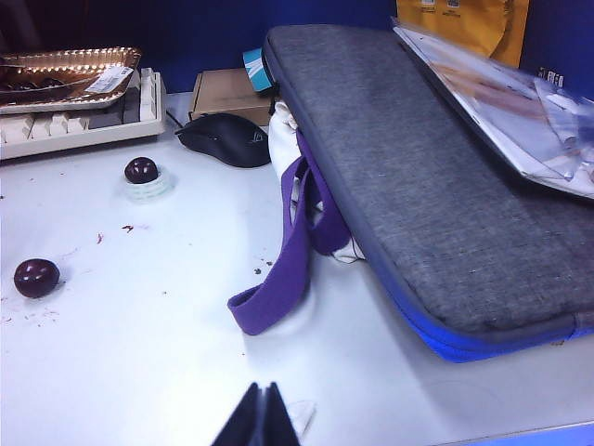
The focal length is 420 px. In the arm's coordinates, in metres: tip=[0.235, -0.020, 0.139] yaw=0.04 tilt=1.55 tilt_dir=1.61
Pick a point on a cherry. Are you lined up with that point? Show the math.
Cherry: at (36, 277)
Going straight down, the gripper lands: below the image
Error right in the image ≈ -0.195 m
Error up in the image ≈ 0.172 m
Image right, in the arm's axes = (cos(yaw), sin(yaw)) = (cos(0.04), sin(0.04)) = (0.999, 0.040)
Image up, in the arm's axes = (-sin(yaw), cos(yaw)) = (-0.040, 0.999)
Move = error right × image right + error up × image up = -0.195 × (0.999, 0.040) + 0.172 × (-0.040, 0.999) = (-0.202, 0.164) m
Goal = tip + move = (0.235, -0.020) + (-0.202, 0.164) = (0.033, 0.144) m
Length of the move = √((-0.202)² + 0.164²) = 0.260 m
Lined up (within 0.02 m)? 0.260 ≥ 0.02, so no
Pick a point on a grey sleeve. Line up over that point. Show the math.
Grey sleeve: at (418, 167)
Going straight down, the gripper lands: below the image
Error right in the image ≈ 0.082 m
Error up in the image ≈ 0.211 m
Image right, in the arm's axes = (cos(yaw), sin(yaw)) = (cos(0.04), sin(0.04)) = (0.999, 0.040)
Image up, in the arm's axes = (-sin(yaw), cos(yaw)) = (-0.040, 0.999)
Move = error right × image right + error up × image up = 0.082 × (0.999, 0.040) + 0.211 × (-0.040, 0.999) = (0.073, 0.214) m
Goal = tip + move = (0.235, -0.020) + (0.073, 0.214) = (0.308, 0.194) m
Length of the move = √(0.073² + 0.214²) = 0.226 m
Already lined up (within 0.02 m)? 0.226 ≥ 0.02, so no
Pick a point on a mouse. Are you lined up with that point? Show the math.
Mouse: at (225, 139)
Going straight down, the gripper lands: below the image
Error right in the image ≈ -0.089 m
Error up in the image ≈ 0.376 m
Image right, in the arm's axes = (cos(yaw), sin(yaw)) = (cos(0.04), sin(0.04)) = (0.999, 0.040)
Image up, in the arm's axes = (-sin(yaw), cos(yaw)) = (-0.040, 0.999)
Move = error right × image right + error up × image up = -0.089 × (0.999, 0.040) + 0.376 × (-0.040, 0.999) = (-0.104, 0.372) m
Goal = tip + move = (0.235, -0.020) + (-0.104, 0.372) = (0.131, 0.352) m
Length of the move = √((-0.104)² + 0.372²) = 0.386 m
Lined up (within 0.02 m)? 0.386 ≥ 0.02, so no
